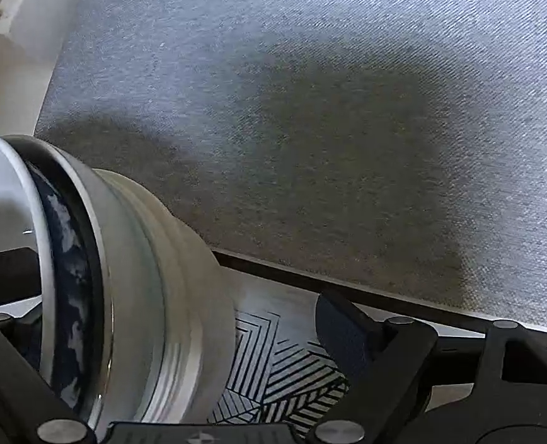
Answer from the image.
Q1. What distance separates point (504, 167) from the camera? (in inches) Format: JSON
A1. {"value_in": 6.6}

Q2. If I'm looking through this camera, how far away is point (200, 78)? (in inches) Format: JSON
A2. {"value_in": 8.7}

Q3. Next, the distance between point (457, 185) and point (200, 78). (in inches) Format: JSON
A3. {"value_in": 5.2}

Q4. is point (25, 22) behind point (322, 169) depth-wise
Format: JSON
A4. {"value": true}

